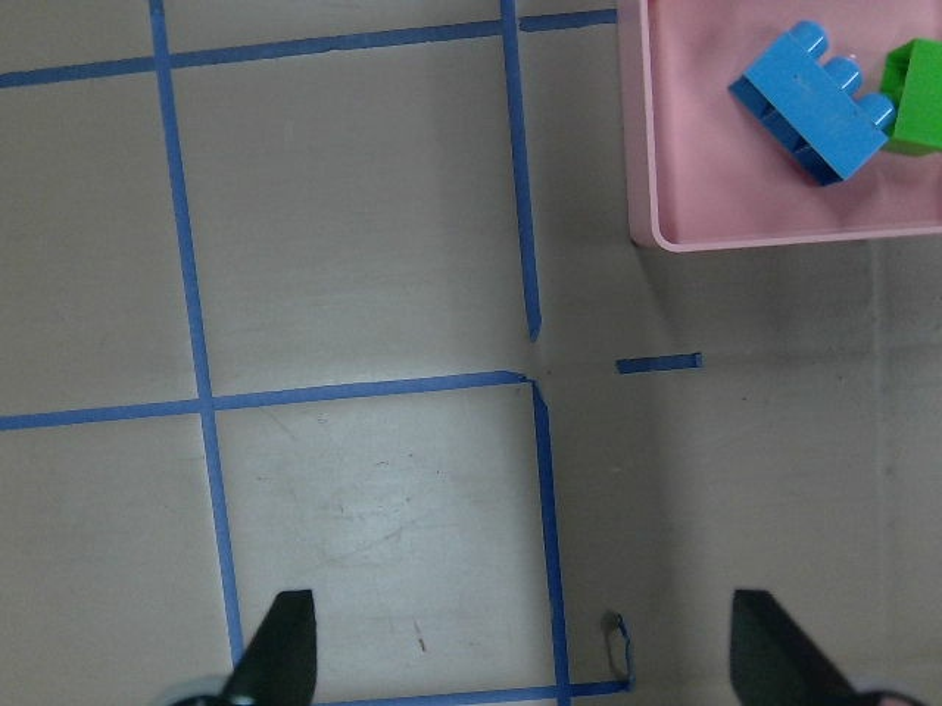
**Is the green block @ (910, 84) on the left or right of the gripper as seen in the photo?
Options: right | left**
right

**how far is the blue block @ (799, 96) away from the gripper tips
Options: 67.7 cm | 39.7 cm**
39.7 cm

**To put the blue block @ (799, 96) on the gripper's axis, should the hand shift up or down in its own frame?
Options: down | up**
up

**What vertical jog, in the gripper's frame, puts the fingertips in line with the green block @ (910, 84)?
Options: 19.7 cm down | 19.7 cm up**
19.7 cm up

